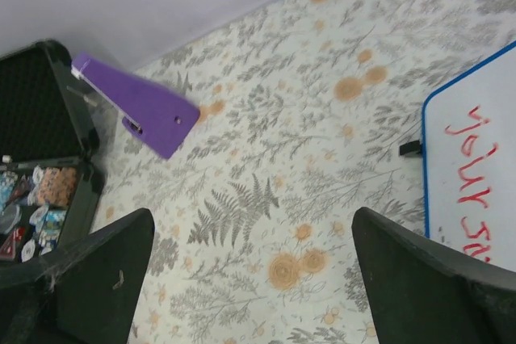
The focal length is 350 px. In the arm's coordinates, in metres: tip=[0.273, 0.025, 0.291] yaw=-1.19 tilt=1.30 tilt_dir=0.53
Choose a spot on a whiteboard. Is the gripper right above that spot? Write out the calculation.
Whiteboard: at (509, 116)
Where the gripper would land: (379, 276)
Offset right in the image: about 0.140 m
Offset up in the image: about 0.118 m
Image right, in the arm's axes = (cos(yaw), sin(yaw)) = (cos(-1.19), sin(-1.19)) = (0.372, -0.928)
Image up, in the arm's axes = (-sin(yaw), cos(yaw)) = (0.928, 0.372)
Move = offset right * image right + offset up * image up = 0.140 * (0.372, -0.928) + 0.118 * (0.928, 0.372) = (0.162, -0.086) m
Goal = tip + move = (0.273, 0.025) + (0.162, -0.086) = (0.435, -0.061) m
Length of the move = sqrt(0.162^2 + (-0.086)^2) = 0.183 m
Lined up (within 0.02 m)? 0.183 >= 0.02, so no
